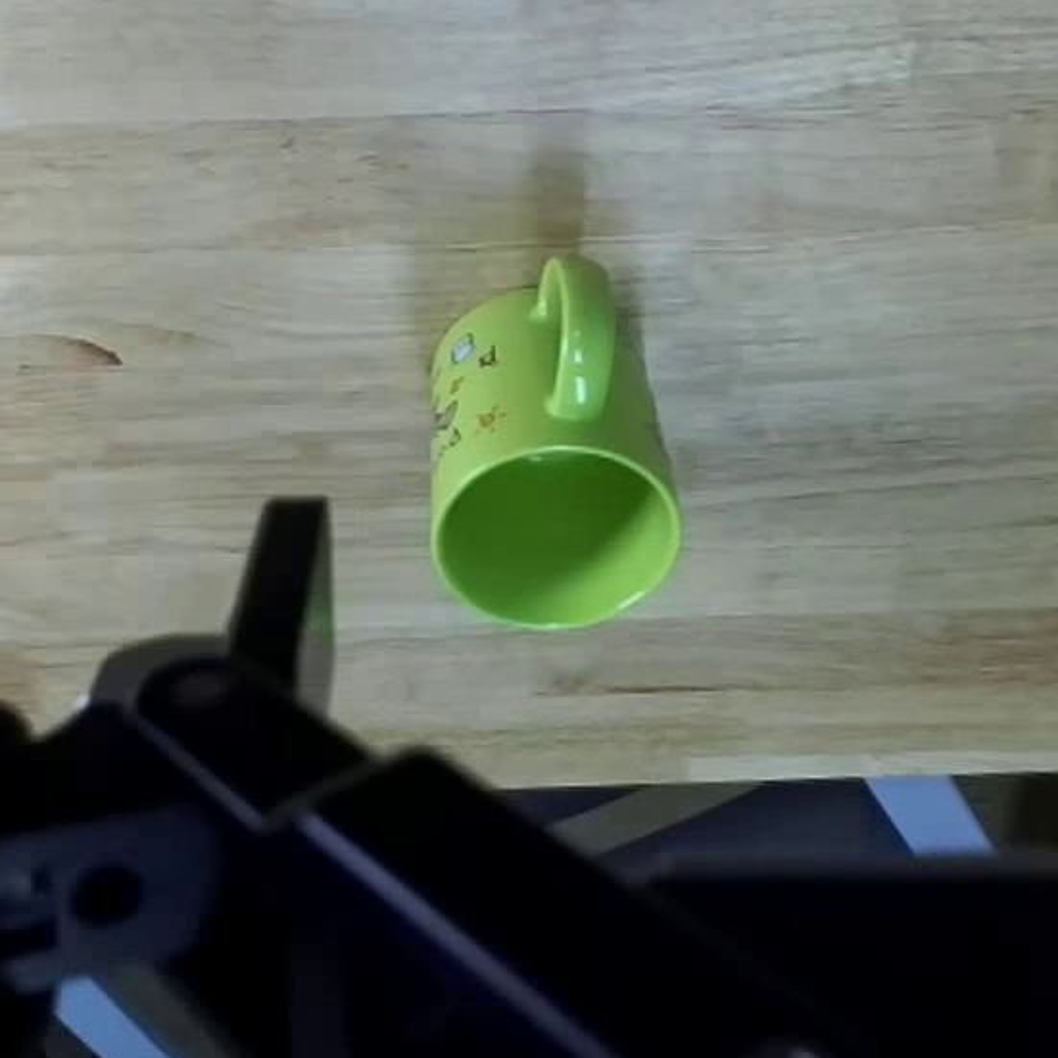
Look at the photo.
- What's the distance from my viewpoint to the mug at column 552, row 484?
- 551 mm
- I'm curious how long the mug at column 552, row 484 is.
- 123 mm
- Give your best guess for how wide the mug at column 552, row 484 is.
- 78 mm
